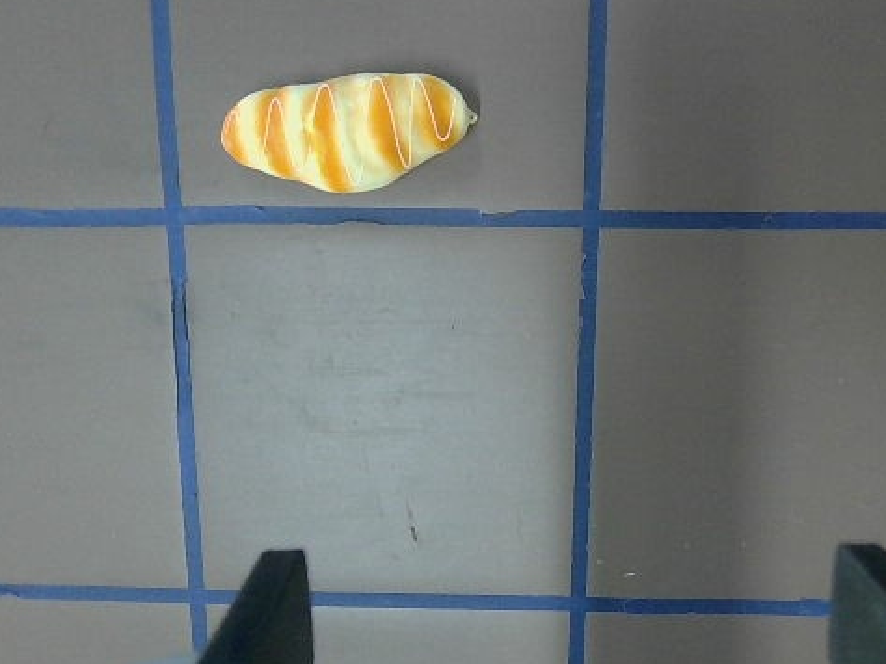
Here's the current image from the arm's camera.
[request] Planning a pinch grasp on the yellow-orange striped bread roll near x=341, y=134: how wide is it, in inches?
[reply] approximately 2.3 inches
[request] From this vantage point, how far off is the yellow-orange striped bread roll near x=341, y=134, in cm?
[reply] approximately 45.4 centimetres
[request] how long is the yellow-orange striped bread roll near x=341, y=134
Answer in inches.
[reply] approximately 5.2 inches
